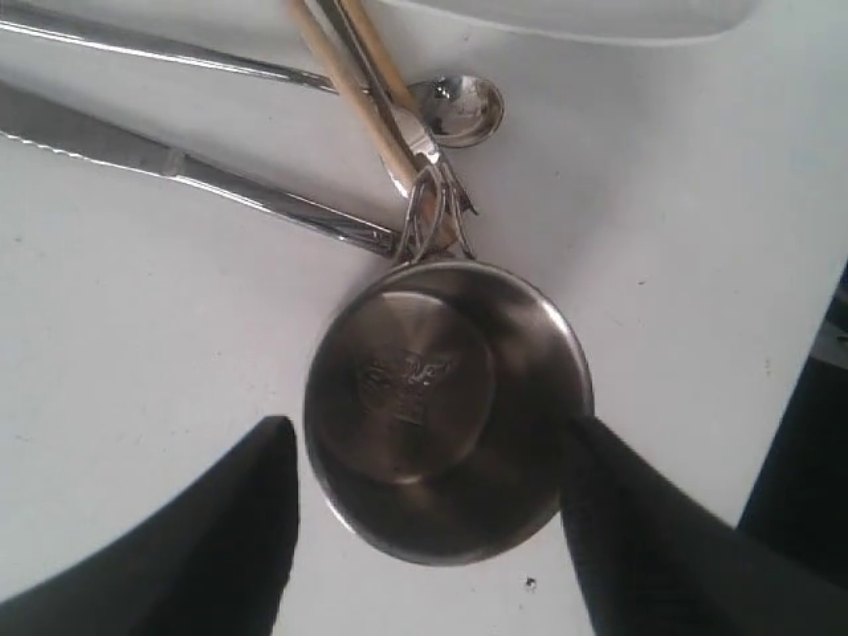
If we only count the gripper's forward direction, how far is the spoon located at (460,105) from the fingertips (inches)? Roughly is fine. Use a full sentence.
Measured along the approach axis, the fingertips are short of the spoon located at (460,105) by 6 in.

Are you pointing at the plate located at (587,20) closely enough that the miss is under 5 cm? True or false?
False

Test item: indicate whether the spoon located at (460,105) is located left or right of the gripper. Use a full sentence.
To reach the spoon located at (460,105), the hand has to go right.

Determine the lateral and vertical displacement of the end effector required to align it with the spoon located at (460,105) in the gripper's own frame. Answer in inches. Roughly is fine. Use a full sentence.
In the end effector's frame, pointing the fingers straight at the spoon located at (460,105) calls for a shift of 1 in to the right and 2 in up.

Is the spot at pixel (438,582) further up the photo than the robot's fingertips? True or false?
False.

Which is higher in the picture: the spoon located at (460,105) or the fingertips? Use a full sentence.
In the picture, the spoon located at (460,105) appears higher than the fingertips.

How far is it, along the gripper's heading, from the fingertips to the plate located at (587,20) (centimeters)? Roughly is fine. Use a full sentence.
The along-axis distance from the fingertips to the plate located at (587,20) works out to 19 cm.

